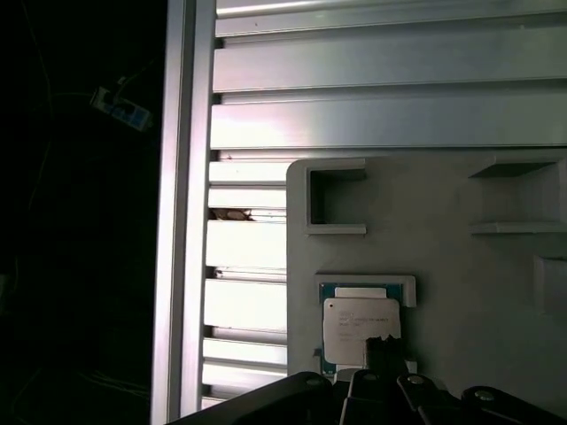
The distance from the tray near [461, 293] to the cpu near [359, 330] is 0.06m.
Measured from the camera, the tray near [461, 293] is 0.20m away.
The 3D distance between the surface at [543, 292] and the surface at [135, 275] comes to 1.14m.
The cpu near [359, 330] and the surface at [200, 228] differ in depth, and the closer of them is the cpu near [359, 330].
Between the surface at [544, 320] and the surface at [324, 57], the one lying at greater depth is the surface at [324, 57].
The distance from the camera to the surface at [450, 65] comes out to 0.21m.
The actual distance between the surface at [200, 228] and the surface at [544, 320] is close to 0.21m.
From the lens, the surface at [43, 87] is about 1.26m away.
